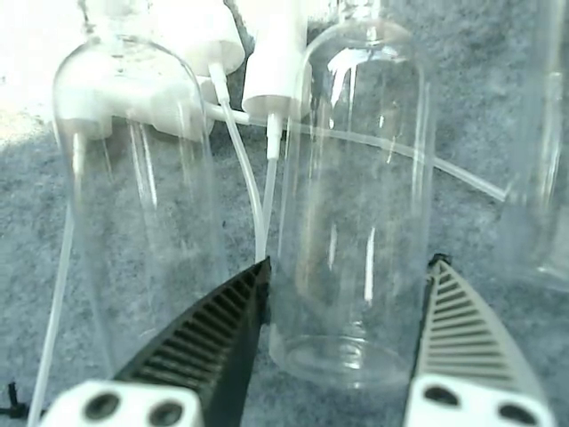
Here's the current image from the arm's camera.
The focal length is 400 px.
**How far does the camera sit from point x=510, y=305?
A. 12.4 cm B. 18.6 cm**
A

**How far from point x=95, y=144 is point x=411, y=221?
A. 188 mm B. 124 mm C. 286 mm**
B

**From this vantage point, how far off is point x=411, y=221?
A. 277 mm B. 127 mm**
B

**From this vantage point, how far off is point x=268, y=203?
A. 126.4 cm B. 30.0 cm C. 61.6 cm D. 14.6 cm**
D

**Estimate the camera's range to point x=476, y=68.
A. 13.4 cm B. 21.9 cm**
A

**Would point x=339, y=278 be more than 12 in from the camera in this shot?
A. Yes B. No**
B

